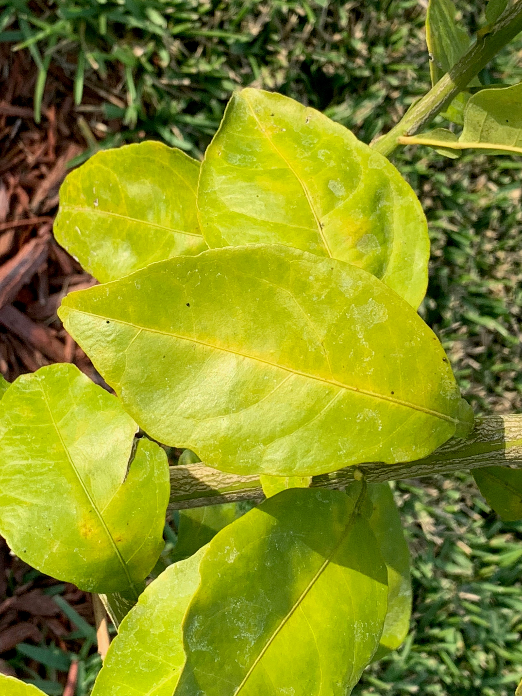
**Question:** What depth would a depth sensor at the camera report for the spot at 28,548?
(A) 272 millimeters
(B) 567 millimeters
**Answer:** A

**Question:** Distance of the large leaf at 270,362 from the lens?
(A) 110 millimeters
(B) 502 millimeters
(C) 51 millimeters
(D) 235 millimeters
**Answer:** D

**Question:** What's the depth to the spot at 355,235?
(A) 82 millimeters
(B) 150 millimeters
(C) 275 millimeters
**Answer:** C

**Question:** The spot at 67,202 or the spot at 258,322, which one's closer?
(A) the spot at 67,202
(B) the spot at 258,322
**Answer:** B

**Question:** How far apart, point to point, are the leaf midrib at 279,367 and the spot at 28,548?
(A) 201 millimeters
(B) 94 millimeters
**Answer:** B

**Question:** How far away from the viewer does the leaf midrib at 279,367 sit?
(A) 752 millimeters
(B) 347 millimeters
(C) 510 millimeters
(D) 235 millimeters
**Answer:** D

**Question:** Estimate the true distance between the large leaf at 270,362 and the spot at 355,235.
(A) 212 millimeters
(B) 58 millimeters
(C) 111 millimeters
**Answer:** B

